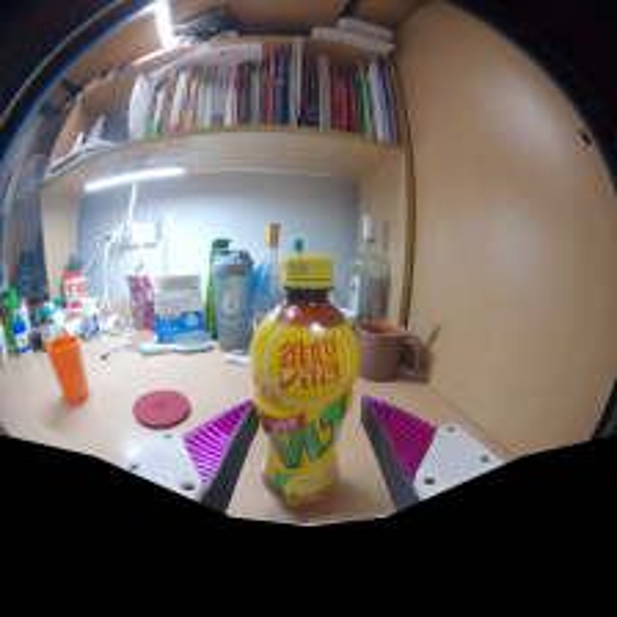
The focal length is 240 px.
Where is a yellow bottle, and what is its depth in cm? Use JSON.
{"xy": [304, 387], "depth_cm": 11.1}
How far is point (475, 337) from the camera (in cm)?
30.2
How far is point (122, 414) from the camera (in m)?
0.230
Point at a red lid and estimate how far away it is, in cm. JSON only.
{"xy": [163, 409], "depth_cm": 26.5}
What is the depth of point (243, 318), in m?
0.508
